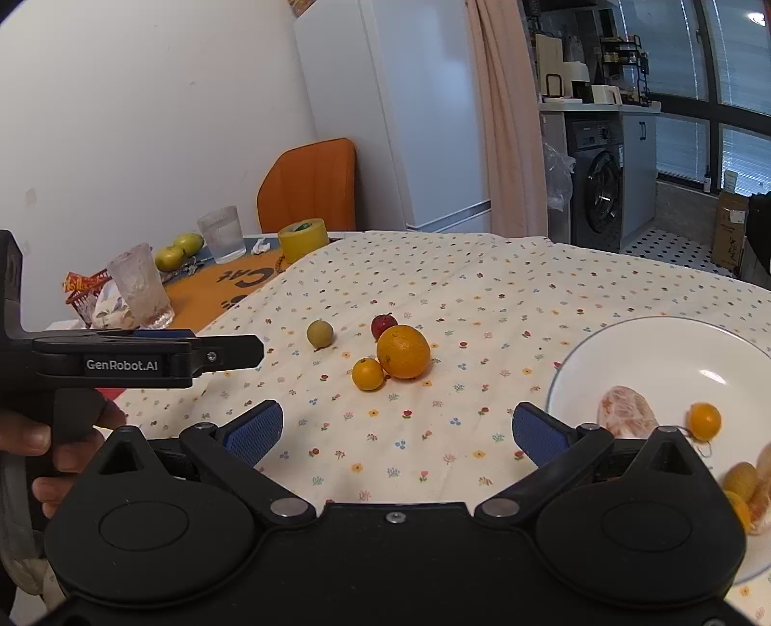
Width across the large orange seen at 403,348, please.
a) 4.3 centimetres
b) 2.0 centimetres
a)
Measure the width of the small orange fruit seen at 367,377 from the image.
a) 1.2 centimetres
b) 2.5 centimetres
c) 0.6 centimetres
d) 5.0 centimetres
b)
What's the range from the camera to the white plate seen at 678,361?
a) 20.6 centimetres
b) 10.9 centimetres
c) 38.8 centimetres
a)
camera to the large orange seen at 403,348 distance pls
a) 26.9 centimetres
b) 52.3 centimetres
a)
